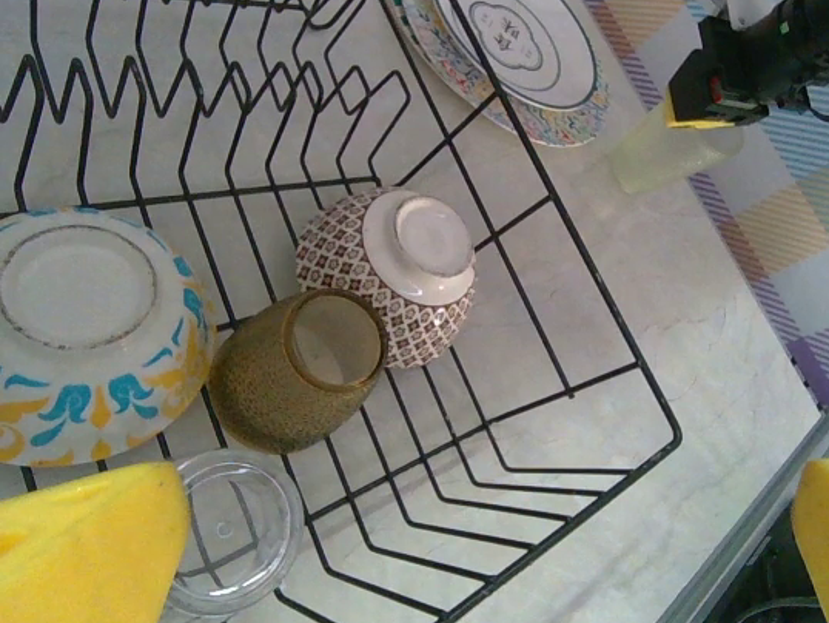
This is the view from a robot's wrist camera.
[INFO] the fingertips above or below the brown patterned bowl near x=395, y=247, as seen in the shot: Below
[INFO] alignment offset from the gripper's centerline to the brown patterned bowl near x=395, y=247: Left: 5 centimetres, then down: 6 centimetres
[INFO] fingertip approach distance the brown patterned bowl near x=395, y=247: 23 centimetres
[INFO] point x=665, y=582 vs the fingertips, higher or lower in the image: Lower
